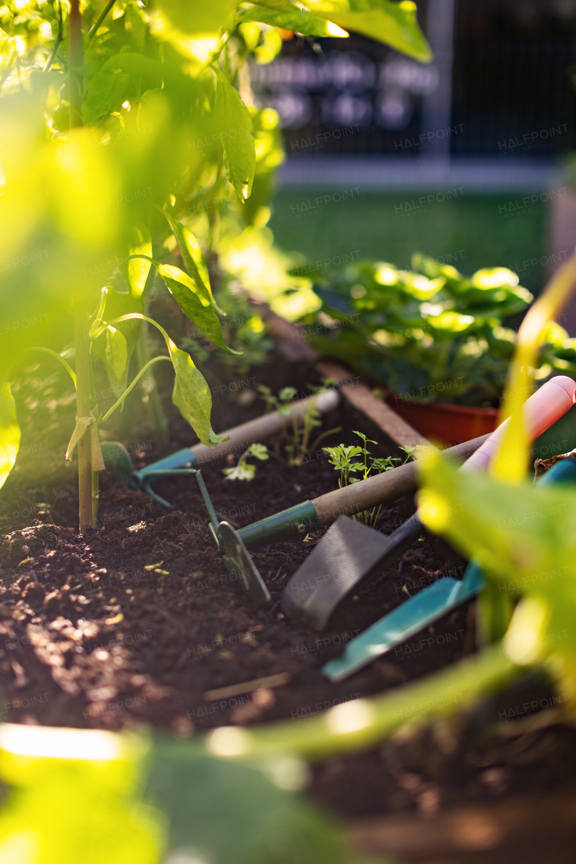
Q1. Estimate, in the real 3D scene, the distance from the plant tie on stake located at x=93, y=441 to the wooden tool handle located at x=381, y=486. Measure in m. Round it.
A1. Best guess: 0.27 m.

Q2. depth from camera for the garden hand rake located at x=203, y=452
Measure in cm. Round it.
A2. I'd say 91 cm.

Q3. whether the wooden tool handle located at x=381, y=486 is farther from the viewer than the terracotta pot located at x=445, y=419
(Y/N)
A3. N

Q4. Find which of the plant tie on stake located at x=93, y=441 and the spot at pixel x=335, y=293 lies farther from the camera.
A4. The spot at pixel x=335, y=293 is more distant.

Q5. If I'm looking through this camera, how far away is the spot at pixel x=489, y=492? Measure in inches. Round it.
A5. Depth: 19 in.

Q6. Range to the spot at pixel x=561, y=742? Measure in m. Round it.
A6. The spot at pixel x=561, y=742 sits about 0.54 m away.

